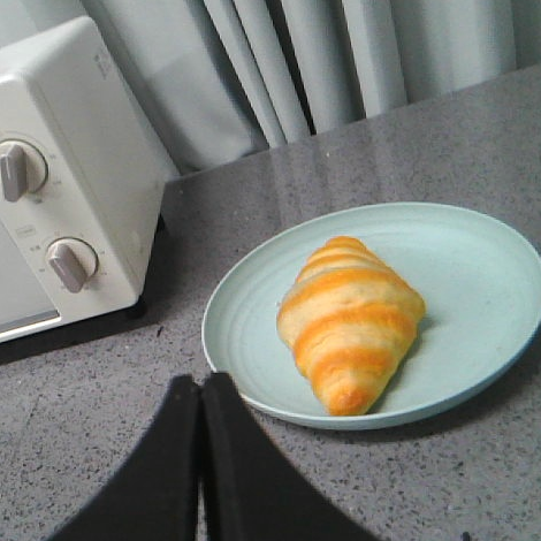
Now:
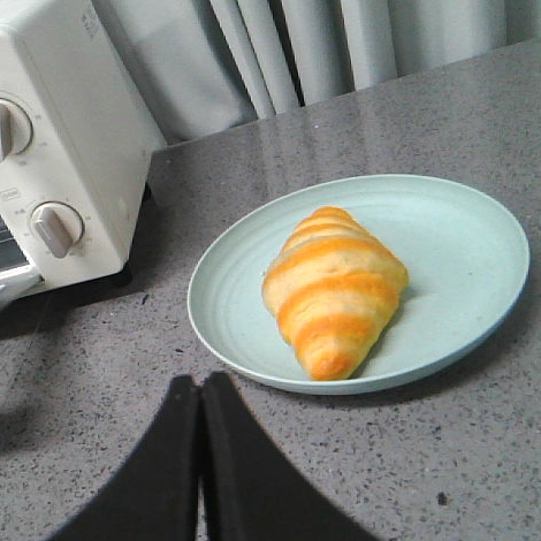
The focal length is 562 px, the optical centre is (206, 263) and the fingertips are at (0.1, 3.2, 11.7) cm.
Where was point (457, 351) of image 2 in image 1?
[478, 384]
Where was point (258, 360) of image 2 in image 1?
[275, 395]
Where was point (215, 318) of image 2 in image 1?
[231, 351]
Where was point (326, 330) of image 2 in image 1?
[342, 363]
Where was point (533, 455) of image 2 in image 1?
out of view
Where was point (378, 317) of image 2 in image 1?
[395, 349]
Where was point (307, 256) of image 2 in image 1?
[322, 287]
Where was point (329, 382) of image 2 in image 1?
[348, 417]
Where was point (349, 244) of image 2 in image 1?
[363, 275]
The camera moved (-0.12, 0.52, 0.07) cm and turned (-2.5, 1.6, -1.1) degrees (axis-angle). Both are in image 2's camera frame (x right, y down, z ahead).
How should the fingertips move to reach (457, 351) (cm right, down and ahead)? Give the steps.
Same point in image 1: (478, 384)
Lens distortion: small
Without the rotation = (478, 384) rotated by (2.5, -1.6, 1.1) degrees = (455, 362)
Disparity in y = 362 − 351 = 11 px
Pixels from centre = 362 − 263 = 99 px
Depth = (focal length × move down − pixels from centre × move ahead) / disparity = (562 × 0.52 − 99 × 0.07) / 11 = (292.24 − 6.93) / 11 = 285.31 / 11 = 25.9 cm
Right of the camera = (x − centre x) × depth / focal length = (457 − 206) × 25.9 / 562 = 11.6 cm
Down from the camera = (y − centre y) × depth / focal length = (351 − 263) × 25.9 / 562 = 4.1 cm
From the fingertips = (right, down, depth) − fingertips = (11.6, 4.1, 25.9) − (0.1, 3.2, 11.7) = (11.5, 0.9, 14.2) cm
Would the fingertips close on that exact spot? no
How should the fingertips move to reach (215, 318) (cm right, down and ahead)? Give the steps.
Same point in image 1: (231, 351)
Lens distortion: small
Without the rotation = (231, 351) rotated by (2.5, -1.6, 1.1) degrees = (214, 326)
Disparity in y = 326 − 318 = 8 px, too small to triangulate
Depth by eye ≈ 36.9 cm
Right of the camera = (x − centre x) × depth / focal length = (215 − 206) × 36.9 / 562 = 0.6 cm
Down from the camera = (y − centre y) × depth / focal length = (318 − 263) × 36.9 / 562 = 3.6 cm
From the fingertips = (right, down, depth) − fingertips = (0.6, 3.6, 36.9) − (0.1, 3.2, 11.7) = (0.5, 0.4, 25.2) cm
Would the fingertips close on that exact spot? no
